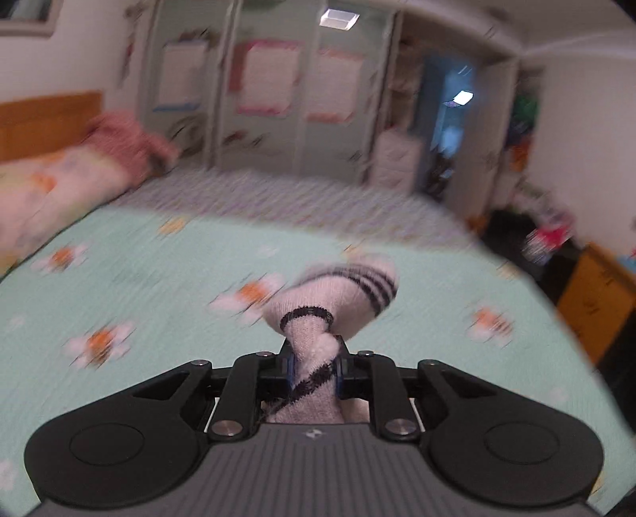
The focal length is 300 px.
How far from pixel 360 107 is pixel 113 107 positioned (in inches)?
79.14

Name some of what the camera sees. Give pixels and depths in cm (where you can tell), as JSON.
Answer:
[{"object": "sweater", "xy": [338, 294]}, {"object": "bedspread", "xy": [158, 278], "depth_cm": 61.0}, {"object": "wooden headboard", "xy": [47, 123]}, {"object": "white wardrobe", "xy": [270, 87], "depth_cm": 205.1}, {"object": "wooden cabinet", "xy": [596, 302]}]

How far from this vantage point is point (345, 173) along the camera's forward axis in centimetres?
244.9

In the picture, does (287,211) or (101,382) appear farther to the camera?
(287,211)

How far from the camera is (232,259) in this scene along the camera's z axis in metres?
0.737

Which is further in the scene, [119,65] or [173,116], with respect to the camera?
[173,116]

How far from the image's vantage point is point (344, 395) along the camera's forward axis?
0.098m

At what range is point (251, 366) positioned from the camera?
93 mm

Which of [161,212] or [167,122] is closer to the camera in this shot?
[161,212]

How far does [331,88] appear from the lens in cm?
208.1

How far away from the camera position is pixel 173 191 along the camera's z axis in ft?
3.875

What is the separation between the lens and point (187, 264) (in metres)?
0.685

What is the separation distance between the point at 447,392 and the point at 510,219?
6.545 ft

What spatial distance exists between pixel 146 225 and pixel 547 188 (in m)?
2.617

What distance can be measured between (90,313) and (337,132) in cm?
228.0

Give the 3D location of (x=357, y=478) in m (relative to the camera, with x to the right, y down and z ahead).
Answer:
(0.008, 0.040, 0.045)

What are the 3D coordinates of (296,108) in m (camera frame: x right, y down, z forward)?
(-0.131, -1.310, 2.152)

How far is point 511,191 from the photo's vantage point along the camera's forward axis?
2014mm
